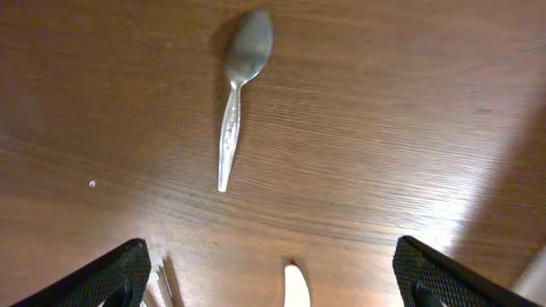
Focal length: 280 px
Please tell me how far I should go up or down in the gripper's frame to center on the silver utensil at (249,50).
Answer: Up: 5.4 cm.
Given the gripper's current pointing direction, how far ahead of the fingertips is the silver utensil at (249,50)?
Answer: 11.1 cm.
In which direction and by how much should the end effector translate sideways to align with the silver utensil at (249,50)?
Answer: Left: 1.5 cm.
